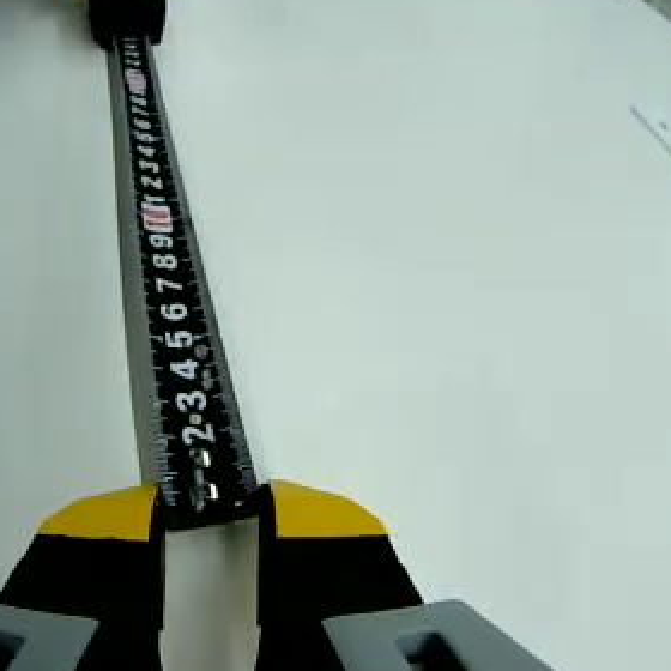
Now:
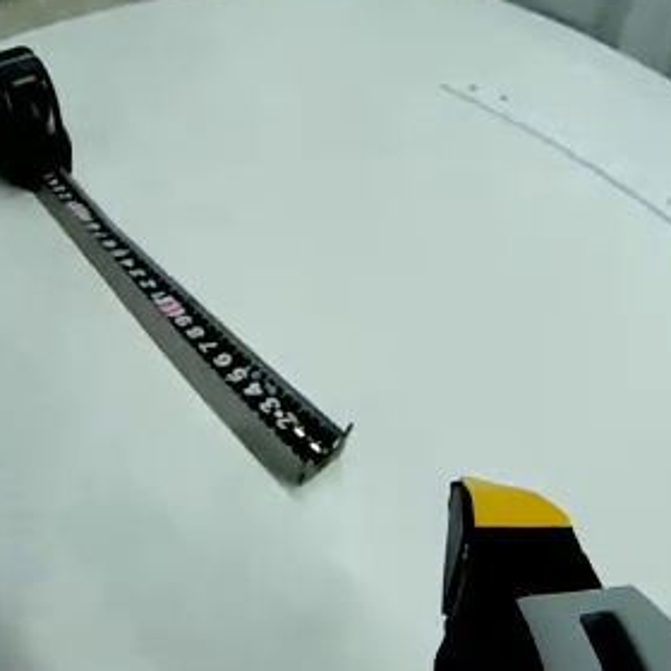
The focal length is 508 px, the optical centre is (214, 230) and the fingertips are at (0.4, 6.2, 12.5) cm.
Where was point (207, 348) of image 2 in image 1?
[165, 288]
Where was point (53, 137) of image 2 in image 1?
out of view
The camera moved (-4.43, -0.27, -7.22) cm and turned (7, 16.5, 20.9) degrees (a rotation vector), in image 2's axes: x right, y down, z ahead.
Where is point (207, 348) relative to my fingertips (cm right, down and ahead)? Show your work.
In image 1: (165, 288)
Lens distortion: small
Without the rotation = (165, 288) rotated by (-7, -16.5, -20.9) degrees = (48, 400)
Parallax in x = 48 - 207 = -159 px
Pixels from centre = 48 - 214 = -166 px
Depth = (focal length * move right - pixels from centre * move ahead) / parallax = (508 * (-4.43) - (-166) * (-7.22)) / (-159) = (-2250.44 - 1198.52) / (-159) = -3448.96 / (-159) = 21.7 cm
Right of the camera ~ -0.3 cm
Down from the camera ~ 5.2 cm
From the fingertips = (right, down, depth) - fingertips = (-0.3, 5.2, 21.7) - (0.4, 6.2, 12.5) = (-0.7, -1.0, 9.2) cm
Between the fingers? no
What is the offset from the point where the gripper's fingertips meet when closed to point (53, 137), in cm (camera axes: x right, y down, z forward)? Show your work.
In image 1: out of view, so can't triangulate
Depth by eye ~ 32.3 cm
Right of the camera ~ -10.7 cm
Down from the camera ~ -6.2 cm
From the fingertips = (right, down, depth) - fingertips = (-10.7, -6.2, 32.3) - (0.4, 6.2, 12.5) = (-11.1, -12.4, 19.8) cm
Between the fingers? no
